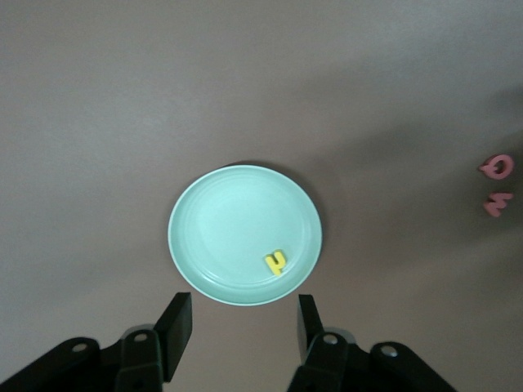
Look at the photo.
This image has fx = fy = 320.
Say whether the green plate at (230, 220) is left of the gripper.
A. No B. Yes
B
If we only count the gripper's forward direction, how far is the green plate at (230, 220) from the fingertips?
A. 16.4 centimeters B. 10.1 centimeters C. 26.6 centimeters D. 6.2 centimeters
C
